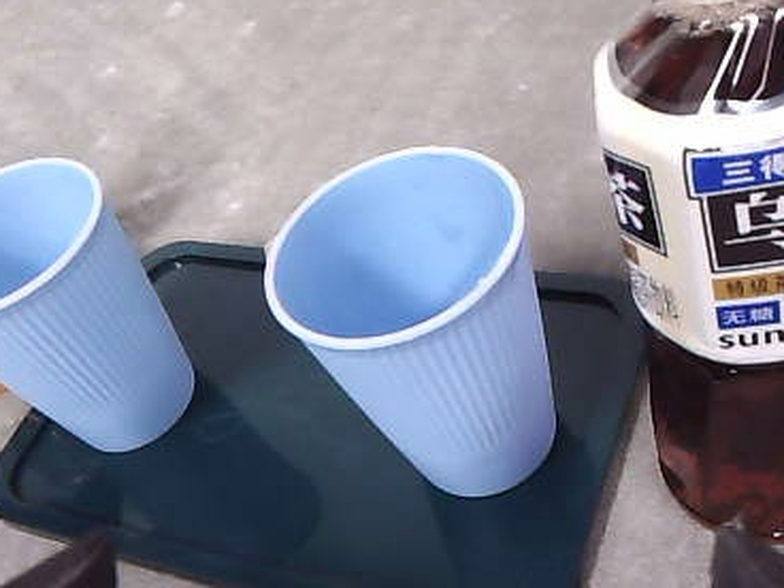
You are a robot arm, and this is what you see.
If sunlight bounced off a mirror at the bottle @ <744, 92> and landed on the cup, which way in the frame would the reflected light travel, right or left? left
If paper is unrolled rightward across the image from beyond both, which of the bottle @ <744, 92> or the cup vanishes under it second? the bottle
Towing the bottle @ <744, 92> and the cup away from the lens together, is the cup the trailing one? no
